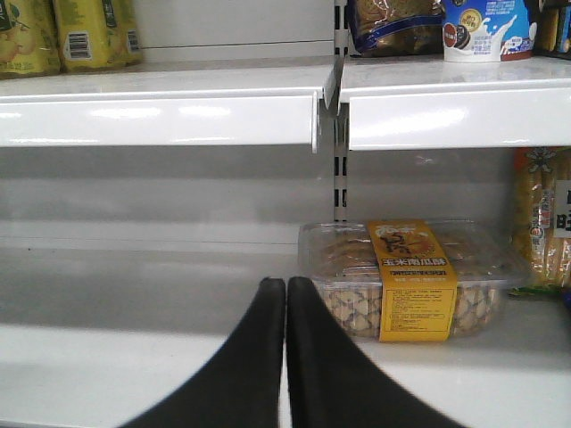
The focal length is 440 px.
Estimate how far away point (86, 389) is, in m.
0.45
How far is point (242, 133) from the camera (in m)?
0.27
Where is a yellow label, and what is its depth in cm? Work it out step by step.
Pixel: (419, 278)
Edges: (383, 283), (455, 275)
Apparent size = √((455 − 383)² + (283 − 275)²) = 72 px
Actual size ≈ 7.2 cm
Distance from the camera = focal length × actual size ÷ apparent size = 440 × 7.2 ÷ 72 = 44.0 cm
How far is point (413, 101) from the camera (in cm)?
22.8
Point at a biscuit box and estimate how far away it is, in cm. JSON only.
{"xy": [335, 254], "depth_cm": 50.6}
